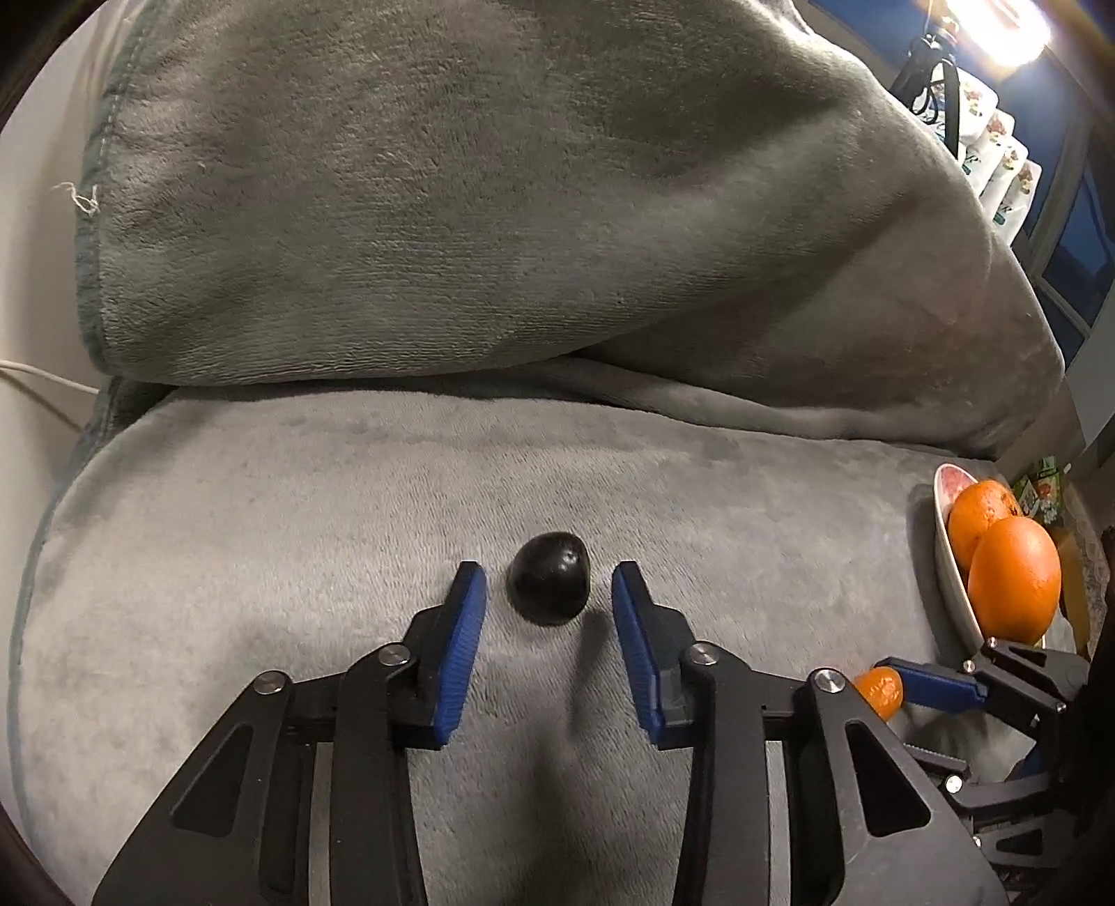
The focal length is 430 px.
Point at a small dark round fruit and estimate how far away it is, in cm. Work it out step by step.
Location: (548, 586)
Edge pixels: (548, 532), (548, 625)
Size in the image = 625 - 532 = 93 px
Physical size: about 2.7 cm
Depth = focal length * physical size / size in the image = 430 * 2.7 / 93 = 12.5 cm
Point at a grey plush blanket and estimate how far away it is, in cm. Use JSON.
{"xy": [279, 530], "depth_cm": 11.7}
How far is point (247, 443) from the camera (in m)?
0.132
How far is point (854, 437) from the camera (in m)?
0.242
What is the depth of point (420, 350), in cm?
14.9
